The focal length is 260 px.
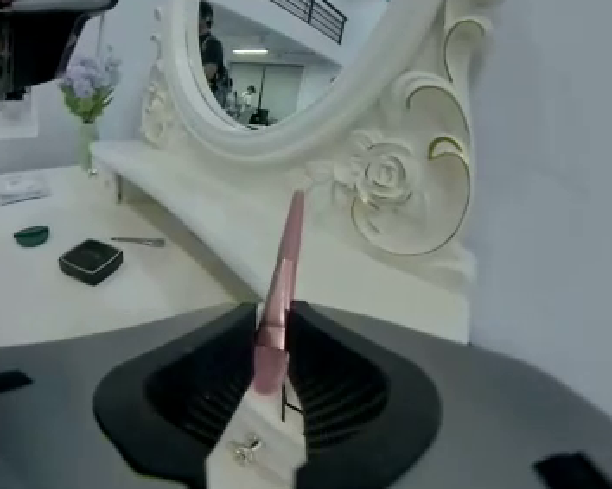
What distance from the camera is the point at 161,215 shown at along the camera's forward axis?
45.2cm

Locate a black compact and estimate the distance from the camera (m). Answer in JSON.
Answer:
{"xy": [90, 260], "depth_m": 0.275}

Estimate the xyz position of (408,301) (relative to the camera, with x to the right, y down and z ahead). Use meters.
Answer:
(0.099, 0.057, 0.254)

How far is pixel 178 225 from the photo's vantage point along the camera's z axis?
43.7cm

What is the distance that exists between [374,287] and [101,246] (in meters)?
0.347

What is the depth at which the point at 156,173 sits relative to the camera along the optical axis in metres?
0.385

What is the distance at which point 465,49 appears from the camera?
174mm

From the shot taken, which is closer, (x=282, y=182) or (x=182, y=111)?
(x=282, y=182)

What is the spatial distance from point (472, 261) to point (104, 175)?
23.91 inches

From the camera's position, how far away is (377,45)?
0.682 ft

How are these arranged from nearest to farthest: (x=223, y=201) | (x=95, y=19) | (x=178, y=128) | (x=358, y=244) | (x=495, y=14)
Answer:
(x=495, y=14) → (x=358, y=244) → (x=223, y=201) → (x=178, y=128) → (x=95, y=19)

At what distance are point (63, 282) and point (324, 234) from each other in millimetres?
330

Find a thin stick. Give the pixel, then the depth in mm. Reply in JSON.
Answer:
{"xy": [137, 242], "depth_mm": 362}

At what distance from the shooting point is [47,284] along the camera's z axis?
238 millimetres

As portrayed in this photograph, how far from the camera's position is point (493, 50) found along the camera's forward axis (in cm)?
16.4

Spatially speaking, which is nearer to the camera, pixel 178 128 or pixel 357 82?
pixel 357 82

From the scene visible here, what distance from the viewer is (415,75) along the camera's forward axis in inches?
8.06

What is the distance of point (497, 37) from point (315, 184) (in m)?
0.247

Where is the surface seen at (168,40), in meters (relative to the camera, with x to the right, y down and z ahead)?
(-0.271, -0.389, 0.367)
